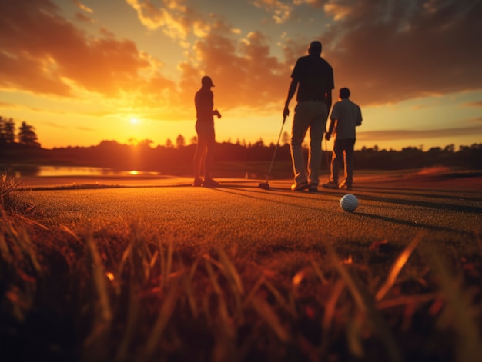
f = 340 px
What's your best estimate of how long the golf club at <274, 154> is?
Best guess, 99 centimetres.

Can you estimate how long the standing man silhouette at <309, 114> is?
It comes to about 179 centimetres.

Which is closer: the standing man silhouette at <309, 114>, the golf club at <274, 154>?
The standing man silhouette is in front.

